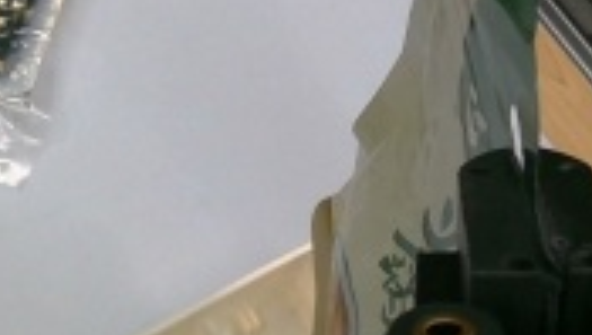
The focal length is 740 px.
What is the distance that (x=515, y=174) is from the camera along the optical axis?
100mm

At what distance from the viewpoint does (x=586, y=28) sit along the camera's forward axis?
1.39 meters

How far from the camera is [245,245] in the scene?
37.1 centimetres

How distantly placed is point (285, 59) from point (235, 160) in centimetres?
7.0

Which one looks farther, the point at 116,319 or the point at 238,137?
the point at 238,137

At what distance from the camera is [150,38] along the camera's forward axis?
0.41 metres

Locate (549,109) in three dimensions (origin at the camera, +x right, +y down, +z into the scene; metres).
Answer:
(0.165, -0.038, 0.460)

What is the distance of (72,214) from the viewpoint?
0.36m

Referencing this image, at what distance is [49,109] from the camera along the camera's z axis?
386mm

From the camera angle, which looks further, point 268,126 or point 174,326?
point 268,126

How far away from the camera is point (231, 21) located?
42.6cm

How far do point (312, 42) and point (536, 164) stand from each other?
336 mm

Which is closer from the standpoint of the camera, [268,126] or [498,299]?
[498,299]

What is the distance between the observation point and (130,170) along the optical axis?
0.38m

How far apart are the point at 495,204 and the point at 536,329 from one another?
20 millimetres

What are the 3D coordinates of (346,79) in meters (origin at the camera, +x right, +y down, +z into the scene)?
(0.030, -0.050, 0.423)

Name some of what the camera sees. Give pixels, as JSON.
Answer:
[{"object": "pouch", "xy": [451, 109]}]

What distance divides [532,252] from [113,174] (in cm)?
31.8
